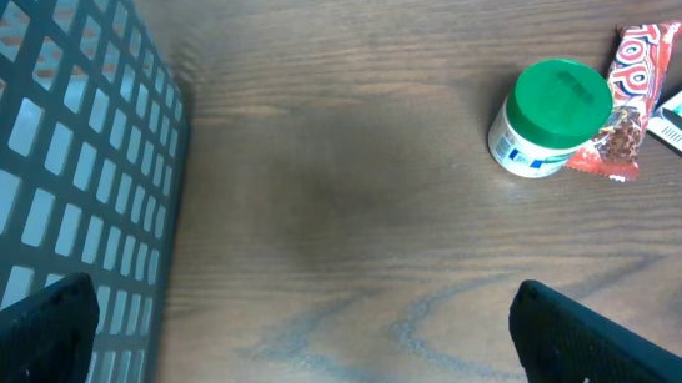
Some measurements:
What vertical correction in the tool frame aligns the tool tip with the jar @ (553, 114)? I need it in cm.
You'd move 2.5 cm down.

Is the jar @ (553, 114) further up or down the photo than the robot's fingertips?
The jar @ (553, 114) is further up in the photo.

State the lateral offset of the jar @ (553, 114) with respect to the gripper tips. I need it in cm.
Close to 17.2 cm to the right.

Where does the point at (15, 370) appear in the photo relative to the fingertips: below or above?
In the photo, the point at (15, 370) is below the fingertips.

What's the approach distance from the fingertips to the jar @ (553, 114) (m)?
Around 0.201 m forward.

